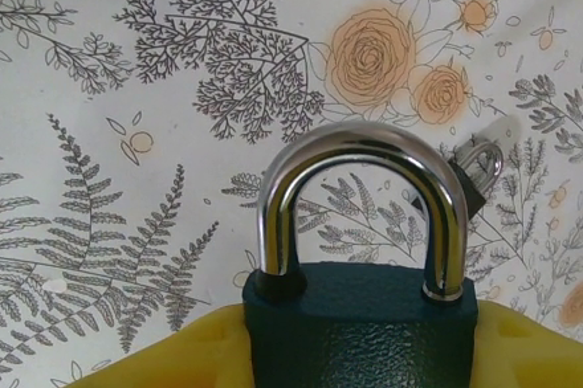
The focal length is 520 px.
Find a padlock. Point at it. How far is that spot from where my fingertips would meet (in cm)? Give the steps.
Where the fingertips would meet: at (366, 336), depth ≈ 9.4 cm
Padlock: at (362, 346), depth ≈ 7.9 cm
Forward = object depth − fingertip depth = 7.9 − 9.4 = -1.5 cm
Right of the fingertips ≈ -0.1 cm
Down from the fingertips ≈ -0.4 cm
Distance = √(forward² + right² + down²) = √((-1.5)² + (-0.1)² + (-0.4)²) = 1.6 cm
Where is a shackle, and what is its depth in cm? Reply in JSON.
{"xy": [342, 143], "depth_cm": 7.5}
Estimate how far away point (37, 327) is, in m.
0.177
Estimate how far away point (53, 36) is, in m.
0.149
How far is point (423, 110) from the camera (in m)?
0.228
